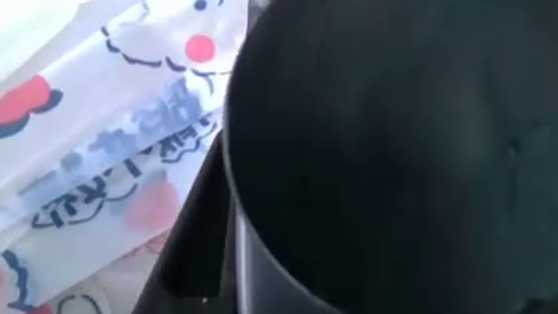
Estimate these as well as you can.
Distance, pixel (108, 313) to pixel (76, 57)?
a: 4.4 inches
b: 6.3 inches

a

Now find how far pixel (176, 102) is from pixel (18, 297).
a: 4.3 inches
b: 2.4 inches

a

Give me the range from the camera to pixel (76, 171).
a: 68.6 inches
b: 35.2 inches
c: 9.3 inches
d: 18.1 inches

c

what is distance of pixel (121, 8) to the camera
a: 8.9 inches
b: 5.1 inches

a

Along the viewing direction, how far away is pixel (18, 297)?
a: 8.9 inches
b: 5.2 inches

a

